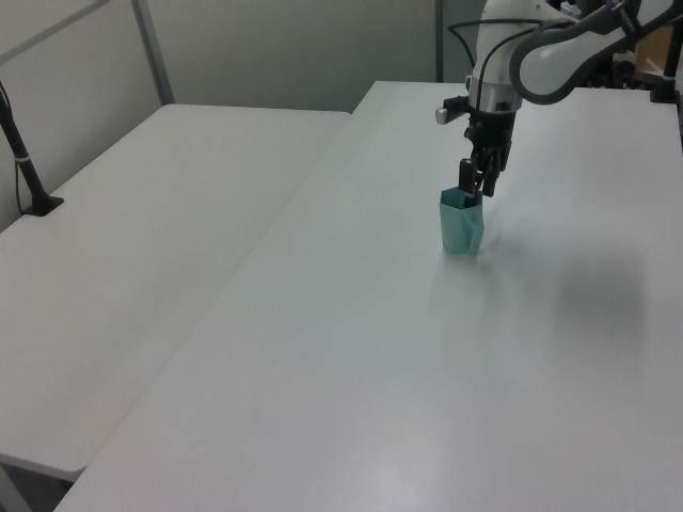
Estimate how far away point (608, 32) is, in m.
0.861
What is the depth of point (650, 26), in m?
0.844
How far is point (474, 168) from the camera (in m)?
1.094
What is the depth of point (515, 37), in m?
0.989
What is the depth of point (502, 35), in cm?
99.1
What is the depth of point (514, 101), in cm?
105.0
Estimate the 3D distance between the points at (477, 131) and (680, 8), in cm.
35.0
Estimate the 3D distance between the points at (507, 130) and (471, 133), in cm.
6.0
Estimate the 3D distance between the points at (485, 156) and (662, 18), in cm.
34.9
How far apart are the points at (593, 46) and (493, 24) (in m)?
0.174
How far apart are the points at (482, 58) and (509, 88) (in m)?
0.063
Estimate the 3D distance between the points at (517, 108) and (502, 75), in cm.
6.7
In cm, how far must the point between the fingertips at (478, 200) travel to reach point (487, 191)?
3.1
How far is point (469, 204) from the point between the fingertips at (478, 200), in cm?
4.2
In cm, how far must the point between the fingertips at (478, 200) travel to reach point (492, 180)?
4.3
